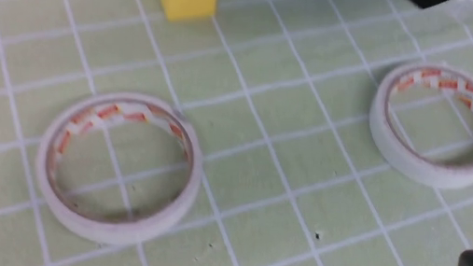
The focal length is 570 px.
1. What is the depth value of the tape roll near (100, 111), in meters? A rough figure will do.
0.37 m
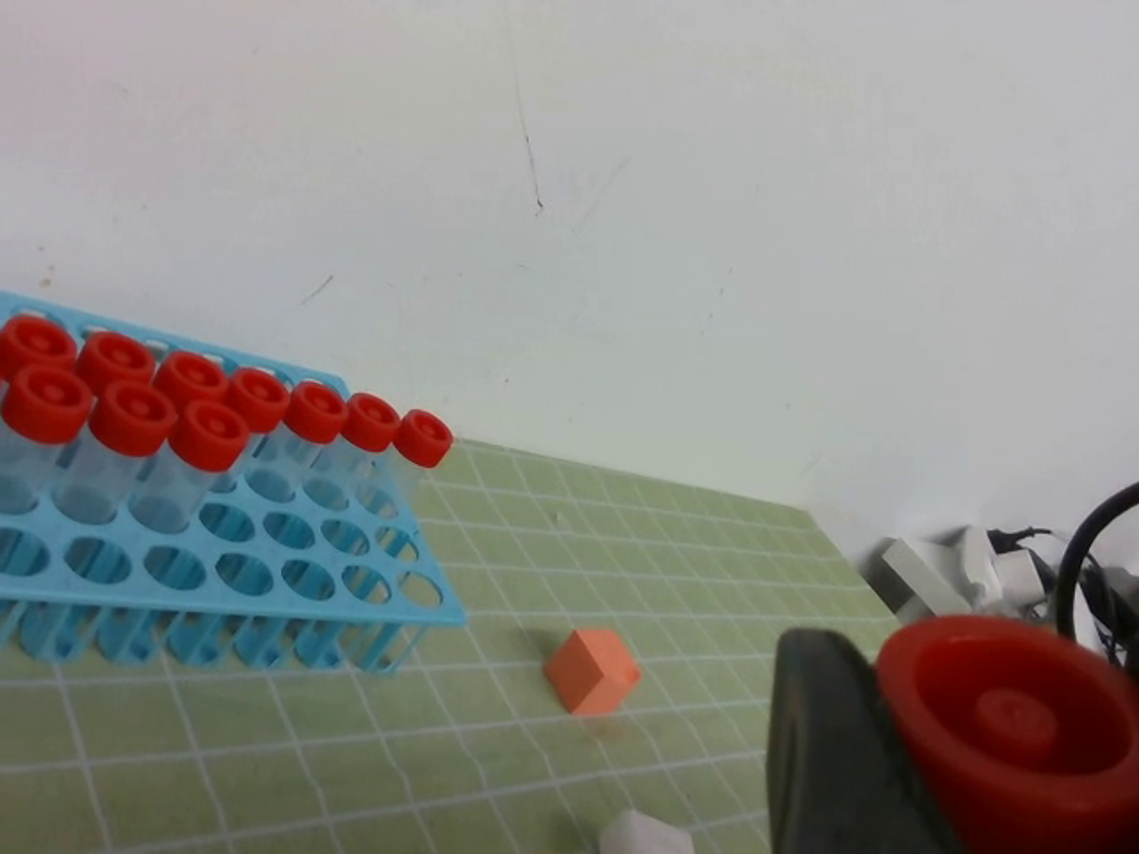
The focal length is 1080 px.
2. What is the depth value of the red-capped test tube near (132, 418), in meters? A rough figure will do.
0.45 m
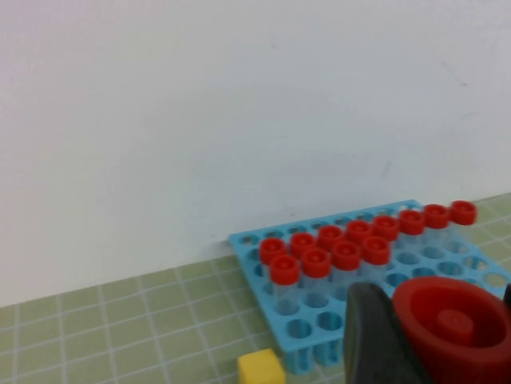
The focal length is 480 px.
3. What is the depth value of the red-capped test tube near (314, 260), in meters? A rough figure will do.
0.52 m
